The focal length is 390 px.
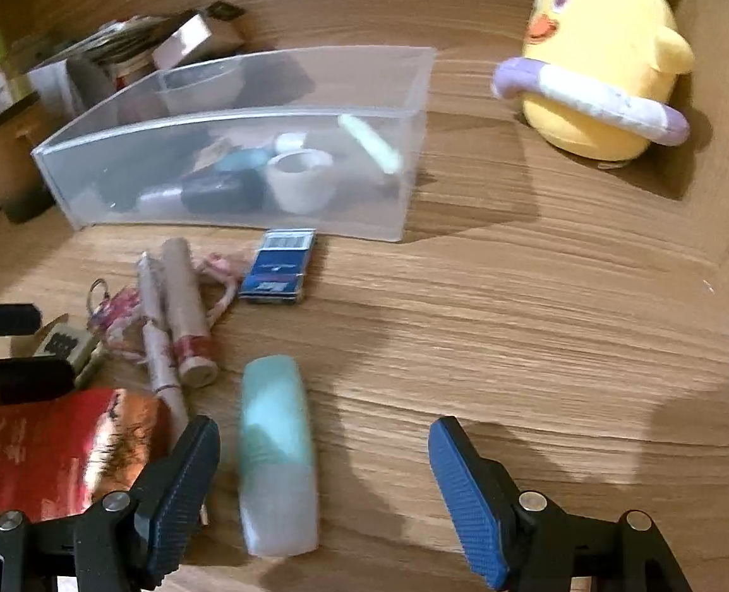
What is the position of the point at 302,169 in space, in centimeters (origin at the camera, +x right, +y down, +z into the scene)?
(-2.8, -6.1, 17.8)

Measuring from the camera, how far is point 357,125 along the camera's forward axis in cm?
15.4

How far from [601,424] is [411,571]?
8.9 centimetres

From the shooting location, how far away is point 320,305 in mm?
174

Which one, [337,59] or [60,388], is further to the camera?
[337,59]

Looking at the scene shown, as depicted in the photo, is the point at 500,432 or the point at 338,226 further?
the point at 338,226

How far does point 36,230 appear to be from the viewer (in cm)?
26.0

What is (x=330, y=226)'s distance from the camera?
20.3 centimetres

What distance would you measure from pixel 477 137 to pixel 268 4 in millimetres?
270

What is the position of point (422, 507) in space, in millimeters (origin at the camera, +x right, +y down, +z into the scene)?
(20, 67, 111)

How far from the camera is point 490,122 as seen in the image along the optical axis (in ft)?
1.054

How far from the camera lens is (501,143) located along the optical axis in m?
0.289

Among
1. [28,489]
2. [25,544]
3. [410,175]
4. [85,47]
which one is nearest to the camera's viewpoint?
[25,544]

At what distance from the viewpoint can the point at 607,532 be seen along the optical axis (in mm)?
63

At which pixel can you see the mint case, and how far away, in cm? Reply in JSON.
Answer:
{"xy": [278, 451], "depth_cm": 11.0}

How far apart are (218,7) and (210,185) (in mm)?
275

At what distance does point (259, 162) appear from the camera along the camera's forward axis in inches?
7.06

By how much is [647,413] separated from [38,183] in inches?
18.49
